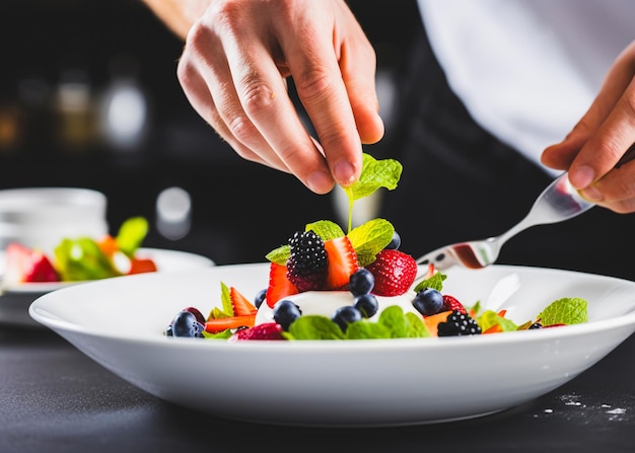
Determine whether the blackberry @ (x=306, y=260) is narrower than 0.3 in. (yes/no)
no
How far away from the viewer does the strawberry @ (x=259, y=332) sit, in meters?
0.58 m
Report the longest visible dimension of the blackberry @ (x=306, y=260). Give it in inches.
1 in
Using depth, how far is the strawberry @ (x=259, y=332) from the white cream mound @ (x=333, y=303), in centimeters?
7 cm
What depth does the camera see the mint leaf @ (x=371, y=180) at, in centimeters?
68 cm
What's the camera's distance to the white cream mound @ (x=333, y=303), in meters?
0.64 m
